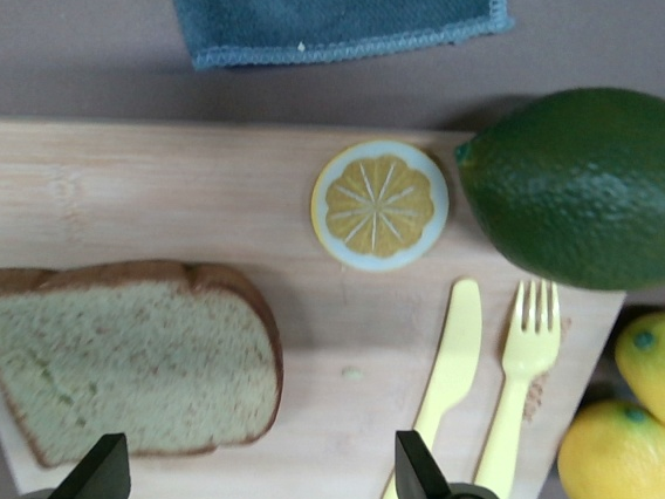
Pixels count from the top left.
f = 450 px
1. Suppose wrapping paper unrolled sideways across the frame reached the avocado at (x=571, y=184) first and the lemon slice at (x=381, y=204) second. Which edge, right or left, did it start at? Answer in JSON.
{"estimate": "right"}
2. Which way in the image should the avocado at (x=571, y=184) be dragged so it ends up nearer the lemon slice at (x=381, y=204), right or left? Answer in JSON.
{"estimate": "left"}
